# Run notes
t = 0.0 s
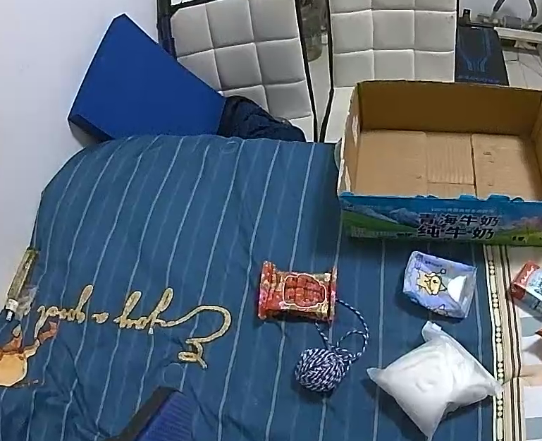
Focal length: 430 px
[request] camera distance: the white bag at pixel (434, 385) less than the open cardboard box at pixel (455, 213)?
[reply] Yes.
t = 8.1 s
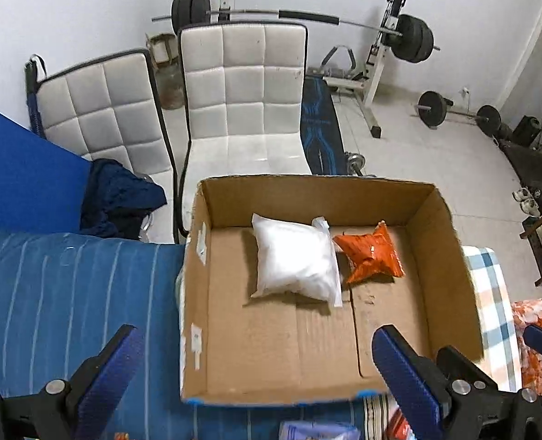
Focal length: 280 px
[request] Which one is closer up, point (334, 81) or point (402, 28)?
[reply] Point (402, 28).
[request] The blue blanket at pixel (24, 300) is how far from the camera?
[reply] Approximately 30.1cm.
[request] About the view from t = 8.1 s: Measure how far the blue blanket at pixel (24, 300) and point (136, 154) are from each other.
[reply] Approximately 59.0cm.
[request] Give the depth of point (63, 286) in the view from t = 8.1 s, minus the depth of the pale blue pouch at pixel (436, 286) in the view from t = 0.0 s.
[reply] -15.9cm.
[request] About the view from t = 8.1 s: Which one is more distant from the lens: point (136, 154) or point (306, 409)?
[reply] Point (136, 154).
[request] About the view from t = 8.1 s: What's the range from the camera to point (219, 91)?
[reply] Approximately 83.3cm.
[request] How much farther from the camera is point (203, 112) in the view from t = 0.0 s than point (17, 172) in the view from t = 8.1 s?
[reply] 61.4cm.
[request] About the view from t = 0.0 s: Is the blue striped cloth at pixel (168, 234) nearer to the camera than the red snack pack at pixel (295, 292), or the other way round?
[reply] The red snack pack.
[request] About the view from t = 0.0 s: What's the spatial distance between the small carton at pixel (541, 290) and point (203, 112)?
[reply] Approximately 88.5cm.
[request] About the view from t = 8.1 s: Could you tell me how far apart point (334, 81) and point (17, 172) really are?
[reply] Approximately 188.4cm.
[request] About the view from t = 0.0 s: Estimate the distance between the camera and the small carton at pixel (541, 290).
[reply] Approximately 45.5cm.
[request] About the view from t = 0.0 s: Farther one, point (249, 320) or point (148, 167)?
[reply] Point (148, 167).
